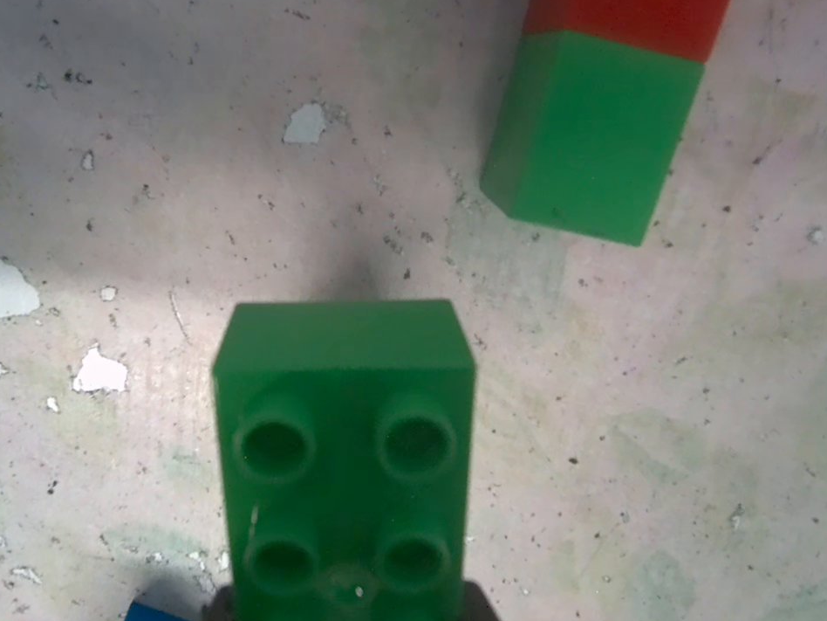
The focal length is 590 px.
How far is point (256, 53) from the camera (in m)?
0.157
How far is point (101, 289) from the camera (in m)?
0.176
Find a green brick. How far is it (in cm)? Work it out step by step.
Pixel: (340, 382)
Opposite edges: (229, 538), (463, 534)
Size in pixels = √((463 - 229)² + (538 - 534)²) = 234 px
Real size ≈ 3.1 cm
Depth = focal length · real size / size in pixels = 590 · 3.1 / 234 = 7.8 cm
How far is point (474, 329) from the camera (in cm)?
17.8
